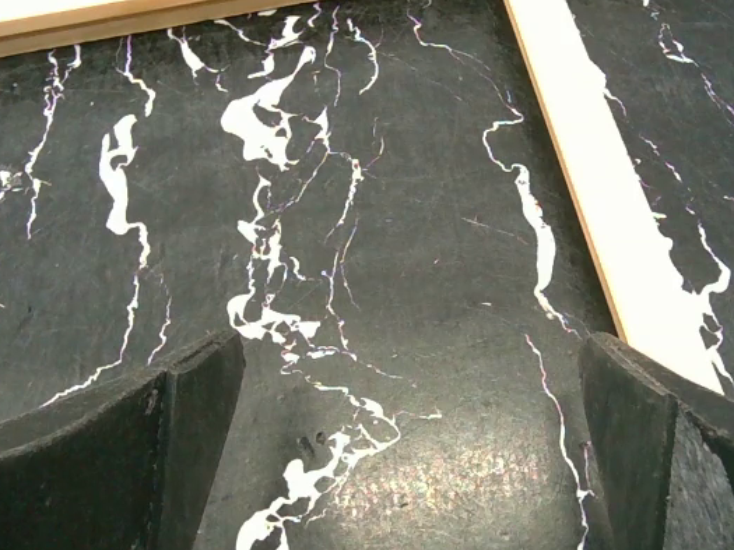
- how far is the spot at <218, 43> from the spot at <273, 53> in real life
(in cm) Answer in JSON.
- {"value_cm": 2.4}
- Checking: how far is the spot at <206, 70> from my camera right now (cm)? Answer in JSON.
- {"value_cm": 24.8}
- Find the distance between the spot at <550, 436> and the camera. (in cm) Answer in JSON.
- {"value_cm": 17.0}
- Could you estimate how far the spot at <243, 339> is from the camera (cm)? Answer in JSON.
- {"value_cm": 19.7}
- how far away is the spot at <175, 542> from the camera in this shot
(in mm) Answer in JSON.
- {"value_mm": 117}
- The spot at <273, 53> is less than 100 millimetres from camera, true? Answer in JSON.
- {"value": false}
